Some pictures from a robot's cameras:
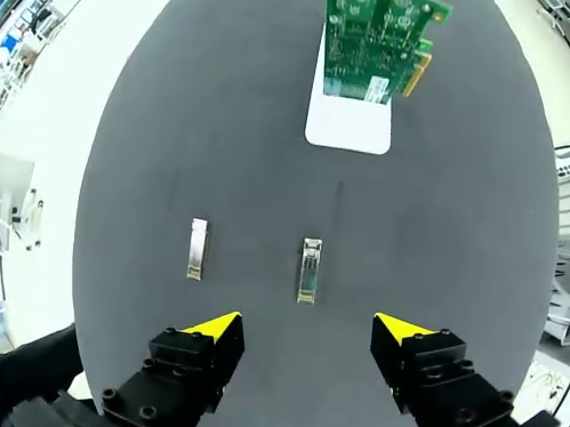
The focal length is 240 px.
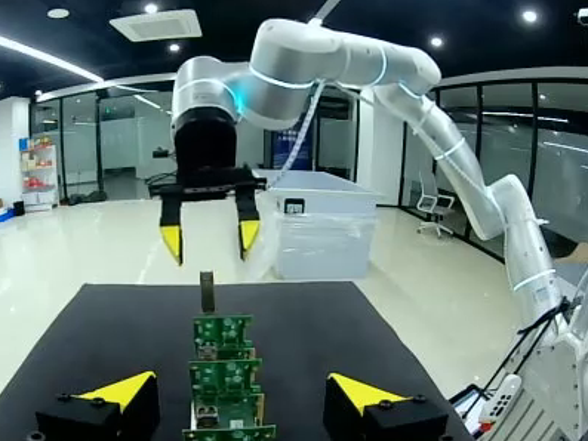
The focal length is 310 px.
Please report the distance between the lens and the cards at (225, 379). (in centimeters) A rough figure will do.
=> 25
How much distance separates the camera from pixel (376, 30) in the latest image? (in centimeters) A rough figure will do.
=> 329
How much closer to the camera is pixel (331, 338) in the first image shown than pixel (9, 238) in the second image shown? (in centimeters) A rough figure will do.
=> 292
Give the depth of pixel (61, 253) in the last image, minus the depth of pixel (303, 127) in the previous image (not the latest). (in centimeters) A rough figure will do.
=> 255
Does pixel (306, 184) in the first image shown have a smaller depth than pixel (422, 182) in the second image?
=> yes
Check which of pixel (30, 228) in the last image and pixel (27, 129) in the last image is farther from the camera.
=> pixel (27, 129) in the last image
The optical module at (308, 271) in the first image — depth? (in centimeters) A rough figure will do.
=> 20
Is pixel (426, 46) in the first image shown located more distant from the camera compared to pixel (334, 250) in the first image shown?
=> no
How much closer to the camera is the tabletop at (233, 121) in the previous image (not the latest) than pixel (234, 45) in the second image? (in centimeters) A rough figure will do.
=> 391
